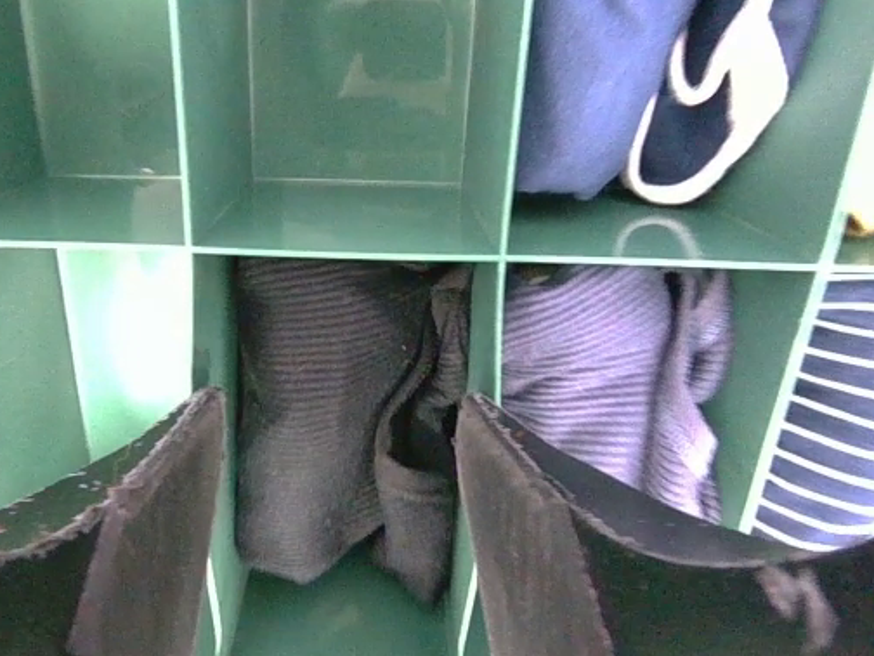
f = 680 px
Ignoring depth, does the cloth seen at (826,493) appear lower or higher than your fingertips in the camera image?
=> lower
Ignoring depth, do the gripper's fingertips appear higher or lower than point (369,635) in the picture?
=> higher
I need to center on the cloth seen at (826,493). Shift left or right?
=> right
